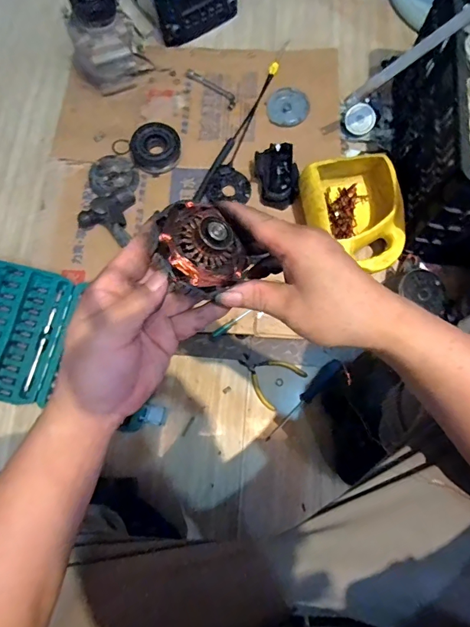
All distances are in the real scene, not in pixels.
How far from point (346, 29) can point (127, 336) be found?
3.662 ft

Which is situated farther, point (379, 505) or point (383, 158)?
point (383, 158)

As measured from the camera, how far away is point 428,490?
35.9 centimetres

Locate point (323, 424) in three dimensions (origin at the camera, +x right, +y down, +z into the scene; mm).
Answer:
(164, 205, 750)

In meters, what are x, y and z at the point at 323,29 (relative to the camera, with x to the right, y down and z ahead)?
(0.225, -0.719, 1.032)

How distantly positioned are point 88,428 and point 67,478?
1.35 inches

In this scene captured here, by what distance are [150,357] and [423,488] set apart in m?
0.270

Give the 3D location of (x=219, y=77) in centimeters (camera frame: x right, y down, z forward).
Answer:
(-3.6, -56.0, 97.0)

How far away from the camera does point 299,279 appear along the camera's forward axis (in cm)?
27.4

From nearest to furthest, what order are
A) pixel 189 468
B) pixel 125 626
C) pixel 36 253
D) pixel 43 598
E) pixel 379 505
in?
pixel 43 598 < pixel 125 626 < pixel 379 505 < pixel 189 468 < pixel 36 253

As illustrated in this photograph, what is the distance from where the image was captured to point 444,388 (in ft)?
0.902

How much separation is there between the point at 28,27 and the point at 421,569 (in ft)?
4.450

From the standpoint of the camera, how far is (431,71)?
2.578 ft

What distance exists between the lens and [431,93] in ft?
2.510

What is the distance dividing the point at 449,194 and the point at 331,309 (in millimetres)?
502

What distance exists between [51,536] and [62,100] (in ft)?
3.287

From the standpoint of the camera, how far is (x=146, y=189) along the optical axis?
88.6cm

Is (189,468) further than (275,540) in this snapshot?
Yes

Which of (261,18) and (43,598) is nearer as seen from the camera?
(43,598)

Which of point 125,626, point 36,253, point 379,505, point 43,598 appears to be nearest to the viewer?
point 43,598

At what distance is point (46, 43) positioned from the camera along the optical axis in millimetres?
1020

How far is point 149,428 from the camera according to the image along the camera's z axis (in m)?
0.738

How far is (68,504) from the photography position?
0.895ft
